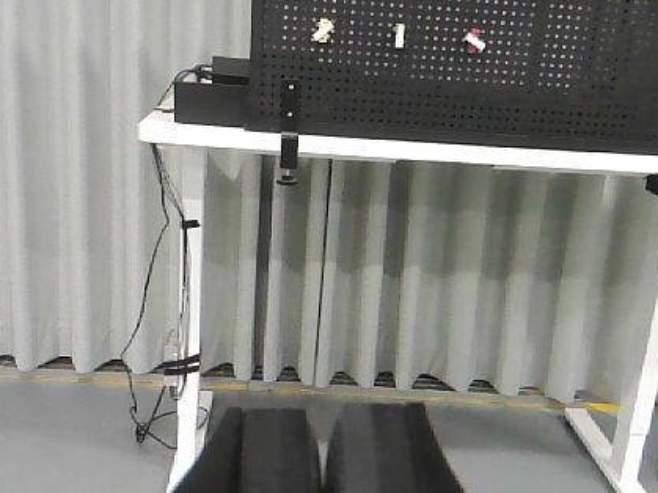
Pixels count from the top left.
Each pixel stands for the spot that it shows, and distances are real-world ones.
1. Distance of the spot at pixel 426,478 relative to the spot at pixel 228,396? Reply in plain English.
I get 6.9 feet.
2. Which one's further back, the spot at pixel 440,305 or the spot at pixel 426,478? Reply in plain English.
I think the spot at pixel 440,305.
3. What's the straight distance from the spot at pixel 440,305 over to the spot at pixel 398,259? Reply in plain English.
Straight line: 0.6 feet.
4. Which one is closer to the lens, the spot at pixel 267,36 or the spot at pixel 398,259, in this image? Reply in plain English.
The spot at pixel 267,36.
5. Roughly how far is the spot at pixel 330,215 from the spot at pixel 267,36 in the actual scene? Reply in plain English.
About 2.7 feet, straight-line.
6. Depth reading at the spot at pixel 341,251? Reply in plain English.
7.0 feet or so.
